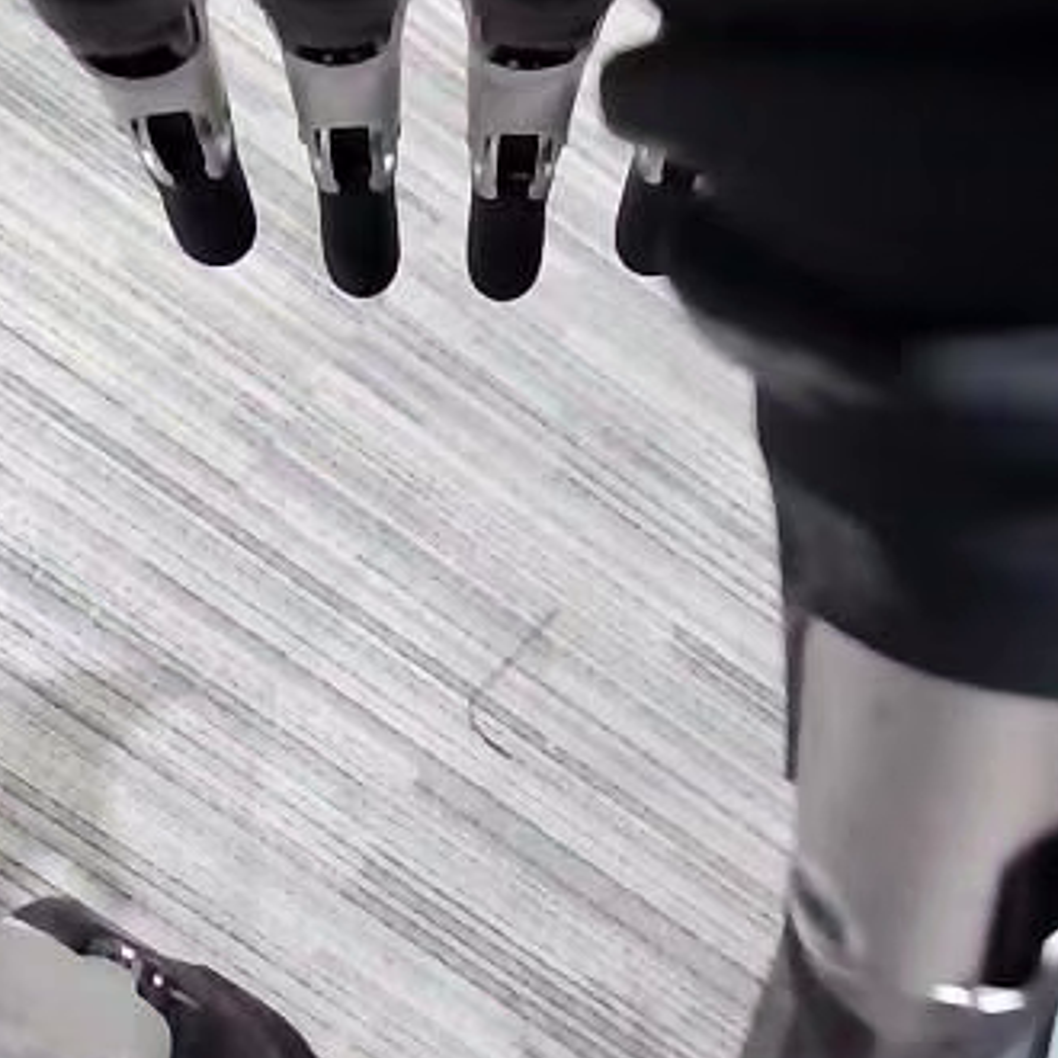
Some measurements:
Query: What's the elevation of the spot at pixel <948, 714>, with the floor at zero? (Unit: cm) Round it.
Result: around 54 cm
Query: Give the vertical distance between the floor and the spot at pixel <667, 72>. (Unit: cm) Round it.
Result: around 55 cm
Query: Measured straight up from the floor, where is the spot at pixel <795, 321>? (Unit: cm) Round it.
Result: around 55 cm
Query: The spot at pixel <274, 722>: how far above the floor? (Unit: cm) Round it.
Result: around 0 cm
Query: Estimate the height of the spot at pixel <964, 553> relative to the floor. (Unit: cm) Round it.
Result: around 55 cm
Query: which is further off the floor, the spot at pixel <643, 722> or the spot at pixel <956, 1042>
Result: the spot at pixel <956, 1042>
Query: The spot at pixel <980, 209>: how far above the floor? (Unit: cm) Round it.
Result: around 56 cm
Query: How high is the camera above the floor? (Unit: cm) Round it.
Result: around 60 cm
